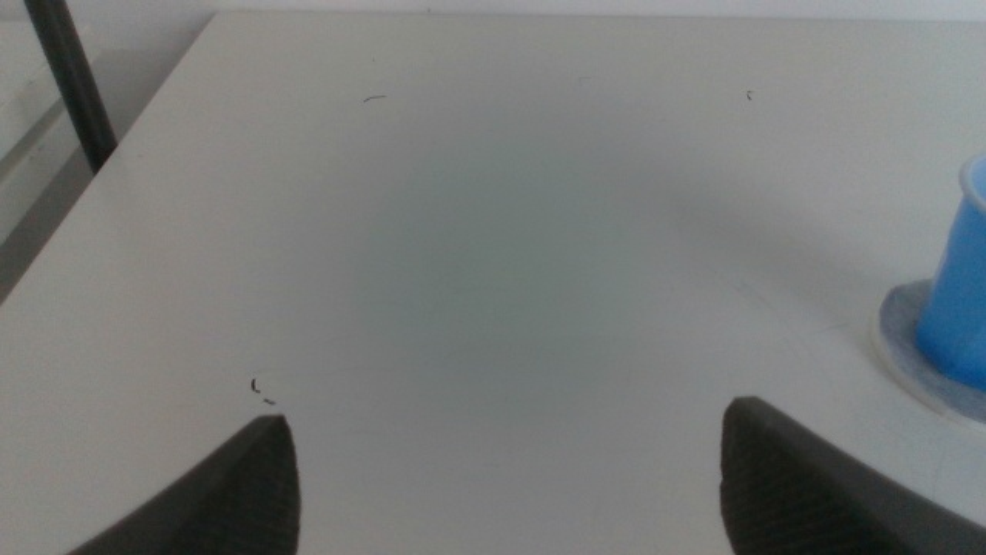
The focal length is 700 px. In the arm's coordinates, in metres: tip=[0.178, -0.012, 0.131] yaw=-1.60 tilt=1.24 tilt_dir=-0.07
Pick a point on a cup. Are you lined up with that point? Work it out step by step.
Cup: at (949, 339)
Spot straight below the gripper: below the image
Offset right in the image ≈ 0.185 m
Offset up in the image ≈ 0.122 m
Image right, in the arm's axes = (cos(yaw), sin(yaw)) = (cos(-1.60), sin(-1.60)) = (-0.029, -1.000)
Image up, in the arm's axes = (-sin(yaw), cos(yaw)) = (1.000, -0.029)
Move = offset right · image right + offset up · image up = 0.185 · (-0.029, -1.000) + 0.122 · (1.000, -0.029) = (0.117, -0.189) m
New position = tip + move = (0.178, -0.012) + (0.117, -0.189) = (0.295, -0.201) m
Length of the move = √(0.117² + (-0.189)²) = 0.222 m
Lined up (within 0.02 m)? 0.222 ≥ 0.02, so no
